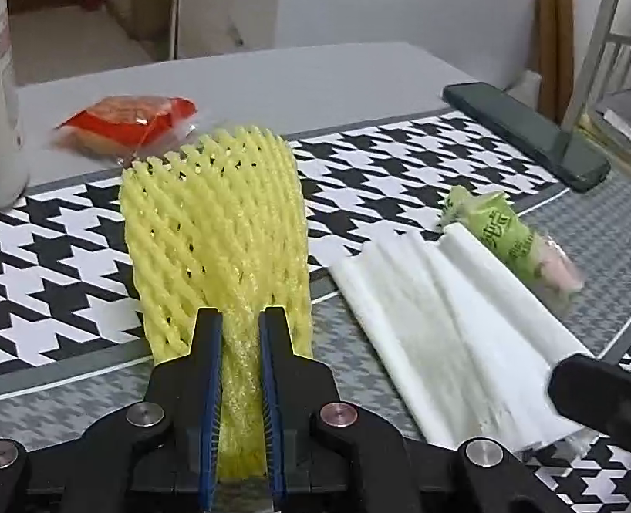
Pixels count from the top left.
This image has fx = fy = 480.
Estimate the distance that separates the point at (566, 485) and the point at (612, 217).
1) 9.3 in
2) 5.1 in
3) 30.8 in
4) 16.9 in
-> 1
Which is nearest the camera out of the point at (260, 445) and the point at (330, 189)?
1) the point at (330, 189)
2) the point at (260, 445)
-> 2
quick check: the point at (612, 217) or the point at (566, 485) closer to cam?
1) the point at (612, 217)
2) the point at (566, 485)
-> 2
Any idea how far the point at (330, 189) is from the point at (561, 35)?
1) 40.9 in
2) 86.2 in
3) 19.4 in
4) 9.2 in
-> 2
How much farther into the scene does the point at (16, 70) lie than the point at (79, 102)?
1) 65.3 in
2) 96.0 in
-> 1
